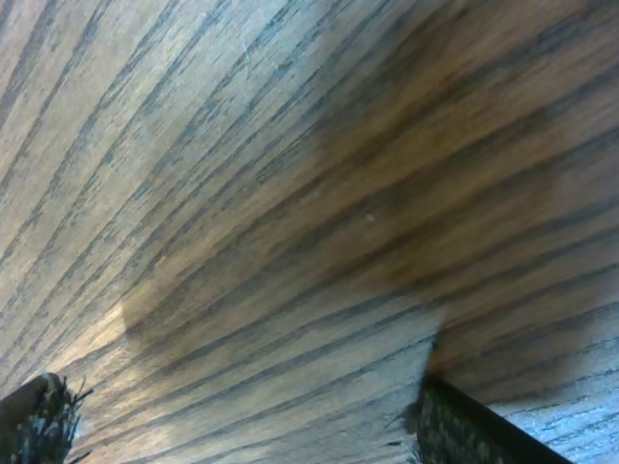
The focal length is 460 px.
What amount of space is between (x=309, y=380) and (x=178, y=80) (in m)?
0.072

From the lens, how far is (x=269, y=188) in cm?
9.2

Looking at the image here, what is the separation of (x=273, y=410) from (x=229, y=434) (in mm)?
18

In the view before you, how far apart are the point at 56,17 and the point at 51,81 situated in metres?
0.013

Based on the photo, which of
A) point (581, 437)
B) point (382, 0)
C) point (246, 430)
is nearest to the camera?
point (382, 0)

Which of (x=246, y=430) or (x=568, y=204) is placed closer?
(x=568, y=204)

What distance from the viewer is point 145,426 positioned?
130mm

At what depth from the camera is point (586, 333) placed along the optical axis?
8.9 centimetres

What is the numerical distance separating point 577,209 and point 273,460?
9.3 cm

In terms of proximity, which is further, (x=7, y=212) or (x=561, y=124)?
(x=7, y=212)

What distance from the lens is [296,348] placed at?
0.105 m

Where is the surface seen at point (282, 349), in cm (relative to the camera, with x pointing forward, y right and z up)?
(10.7, -0.6, -2.7)

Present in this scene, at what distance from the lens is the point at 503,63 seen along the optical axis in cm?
7.5

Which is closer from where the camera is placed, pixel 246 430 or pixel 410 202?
pixel 410 202

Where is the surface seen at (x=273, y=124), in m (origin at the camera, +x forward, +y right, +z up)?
(0.086, -0.007, 0.020)

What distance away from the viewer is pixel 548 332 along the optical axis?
0.296ft

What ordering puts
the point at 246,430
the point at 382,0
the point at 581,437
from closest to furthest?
the point at 382,0
the point at 581,437
the point at 246,430

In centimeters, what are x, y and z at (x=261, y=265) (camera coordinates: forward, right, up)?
(9.9, -1.1, -0.7)

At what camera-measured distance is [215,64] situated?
85 millimetres

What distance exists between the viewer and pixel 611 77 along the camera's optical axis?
0.073 m

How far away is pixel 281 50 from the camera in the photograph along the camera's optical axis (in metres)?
0.081

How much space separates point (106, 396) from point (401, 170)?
0.349ft

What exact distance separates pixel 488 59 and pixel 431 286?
0.041m
